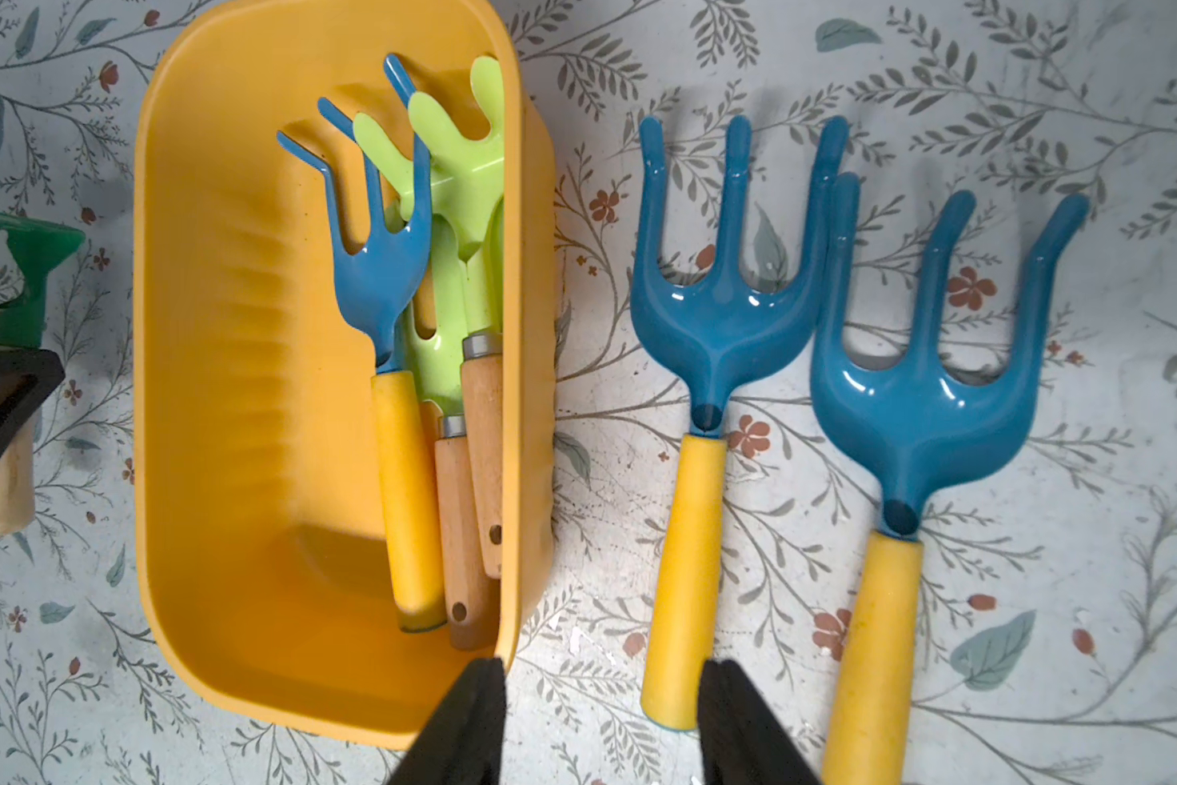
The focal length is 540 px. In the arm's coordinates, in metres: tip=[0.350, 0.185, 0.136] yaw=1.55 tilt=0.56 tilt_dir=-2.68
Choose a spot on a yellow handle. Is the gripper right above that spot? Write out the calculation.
Yellow handle: at (680, 645)
Going straight down, the gripper lands at: (695, 536)
Error right in the image ≈ -0.005 m
Error up in the image ≈ -0.038 m
Image right, in the arm's axes = (cos(yaw), sin(yaw)) = (cos(1.55), sin(1.55)) = (0.021, 1.000)
Image up, in the arm's axes = (-sin(yaw), cos(yaw)) = (-1.000, 0.021)
Move = error right × image right + error up × image up = -0.005 × (0.021, 1.000) + (-0.038) × (-1.000, 0.021) = (0.038, -0.006) m
Goal = tip + move = (0.350, 0.185) + (0.038, -0.006) = (0.388, 0.179) m
Length of the move = √(0.038² + (-0.006)²) = 0.038 m
Lined up (within 0.02 m)? 0.038 ≥ 0.02, so no
